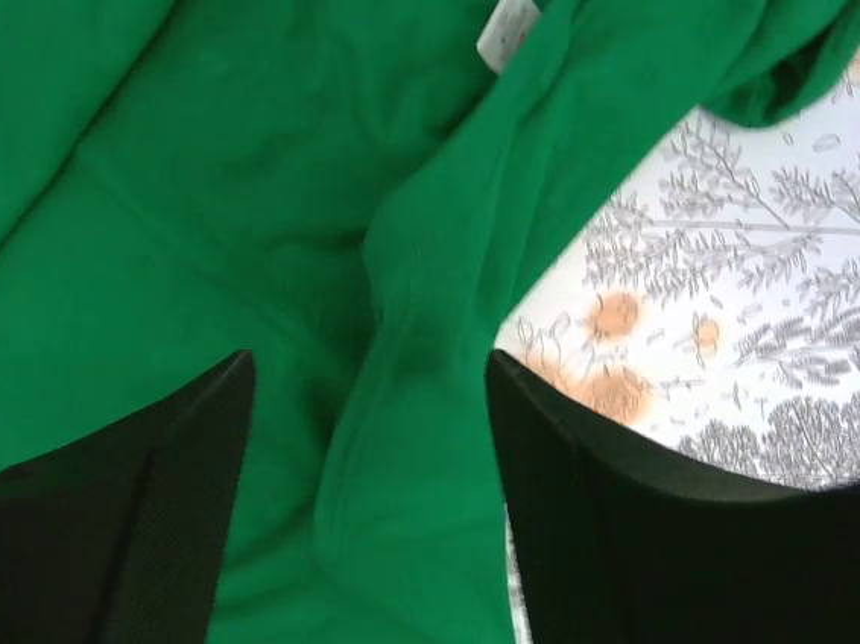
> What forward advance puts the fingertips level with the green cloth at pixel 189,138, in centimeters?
10.3 centimeters.
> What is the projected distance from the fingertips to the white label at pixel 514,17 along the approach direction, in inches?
5.4 inches.
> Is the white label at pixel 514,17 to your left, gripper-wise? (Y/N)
N.
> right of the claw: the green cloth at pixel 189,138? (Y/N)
N.
